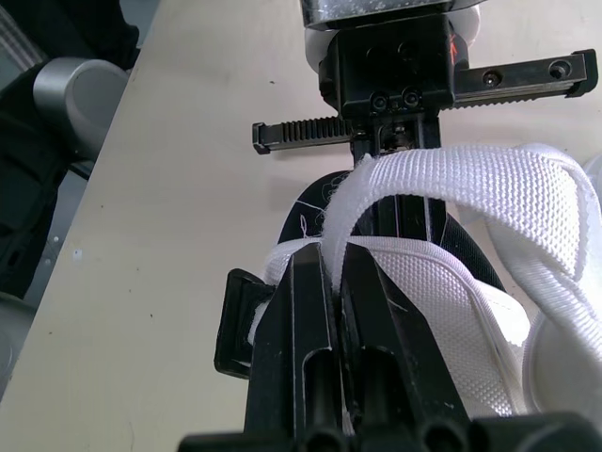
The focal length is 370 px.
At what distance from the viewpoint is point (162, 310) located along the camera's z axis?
0.613 feet

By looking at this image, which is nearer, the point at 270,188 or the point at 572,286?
the point at 572,286

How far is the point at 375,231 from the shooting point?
0.112 meters

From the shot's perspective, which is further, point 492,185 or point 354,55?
point 354,55

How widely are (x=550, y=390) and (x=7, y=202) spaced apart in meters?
0.349

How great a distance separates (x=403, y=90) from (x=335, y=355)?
8.1 centimetres

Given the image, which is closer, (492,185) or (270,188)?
(492,185)

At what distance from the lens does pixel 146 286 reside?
190 mm

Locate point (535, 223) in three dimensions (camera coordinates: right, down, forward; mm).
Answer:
(45, -1, 71)

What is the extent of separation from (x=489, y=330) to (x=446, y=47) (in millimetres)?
80

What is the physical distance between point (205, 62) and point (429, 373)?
0.222m

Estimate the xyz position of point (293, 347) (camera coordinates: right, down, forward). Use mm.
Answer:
(-2, 21, 63)

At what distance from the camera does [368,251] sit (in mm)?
93

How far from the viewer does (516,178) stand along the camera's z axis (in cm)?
7.1

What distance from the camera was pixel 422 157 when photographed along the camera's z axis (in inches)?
3.02

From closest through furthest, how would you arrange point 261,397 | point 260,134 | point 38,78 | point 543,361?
point 261,397
point 543,361
point 260,134
point 38,78

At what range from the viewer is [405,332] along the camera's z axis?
0.215 ft

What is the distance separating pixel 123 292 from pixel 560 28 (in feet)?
0.983

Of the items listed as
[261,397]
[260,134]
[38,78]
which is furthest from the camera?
[38,78]

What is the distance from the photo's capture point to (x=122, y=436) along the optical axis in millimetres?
174

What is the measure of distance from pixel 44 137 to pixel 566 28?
0.393 meters

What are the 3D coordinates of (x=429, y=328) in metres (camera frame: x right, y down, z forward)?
(0.023, 0.019, 0.068)

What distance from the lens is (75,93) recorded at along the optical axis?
0.306 meters
